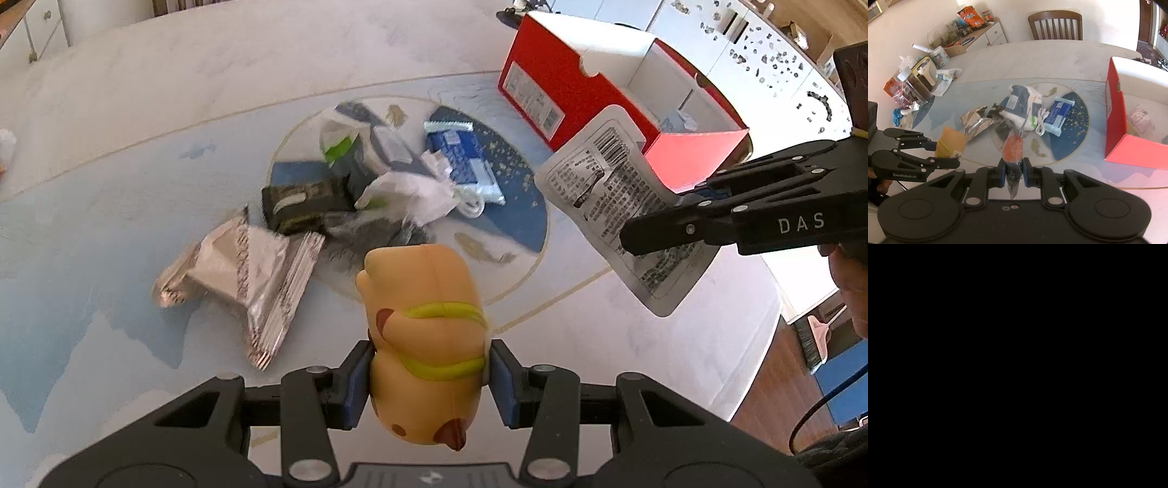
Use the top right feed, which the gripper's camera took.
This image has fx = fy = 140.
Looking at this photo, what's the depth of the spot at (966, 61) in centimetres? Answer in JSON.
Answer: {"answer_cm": 52.3}
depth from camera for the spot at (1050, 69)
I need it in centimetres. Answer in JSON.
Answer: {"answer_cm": 36.9}
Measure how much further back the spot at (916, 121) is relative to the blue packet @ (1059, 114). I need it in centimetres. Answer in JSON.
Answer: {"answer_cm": 12.9}
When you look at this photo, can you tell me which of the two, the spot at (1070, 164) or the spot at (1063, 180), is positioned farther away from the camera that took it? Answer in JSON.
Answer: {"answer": "spot at (1070, 164)"}
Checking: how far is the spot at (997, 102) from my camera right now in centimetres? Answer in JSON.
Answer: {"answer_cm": 34.5}
